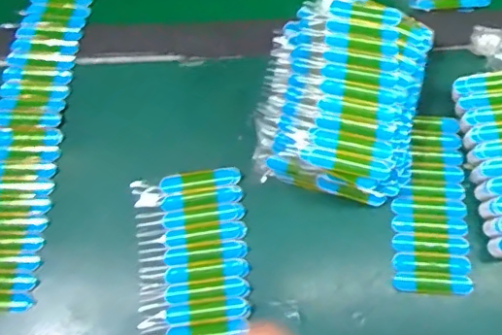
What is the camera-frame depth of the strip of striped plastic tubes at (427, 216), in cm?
46.6
